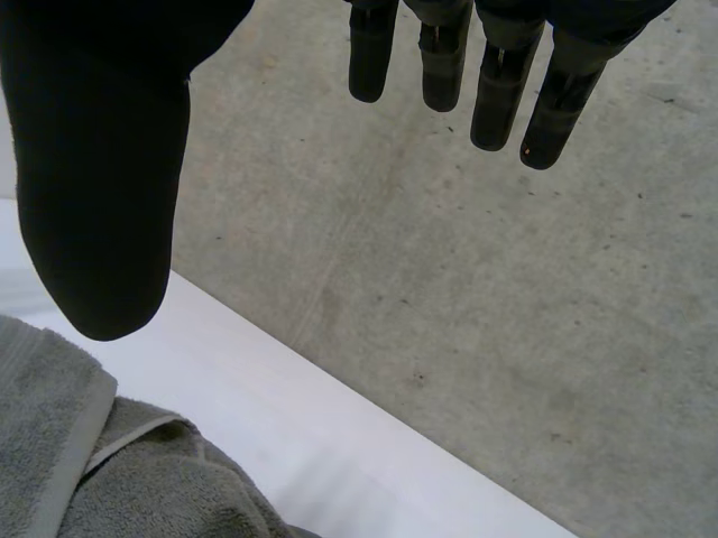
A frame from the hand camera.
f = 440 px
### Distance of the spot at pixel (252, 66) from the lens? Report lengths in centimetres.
About 75.0 centimetres

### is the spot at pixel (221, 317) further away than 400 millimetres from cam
Yes

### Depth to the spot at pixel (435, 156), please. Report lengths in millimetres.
About 654 millimetres

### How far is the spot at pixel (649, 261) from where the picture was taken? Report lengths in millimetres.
About 568 millimetres

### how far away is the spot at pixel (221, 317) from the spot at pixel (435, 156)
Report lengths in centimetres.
About 42.8 centimetres

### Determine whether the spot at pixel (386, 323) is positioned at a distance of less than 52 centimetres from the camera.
No

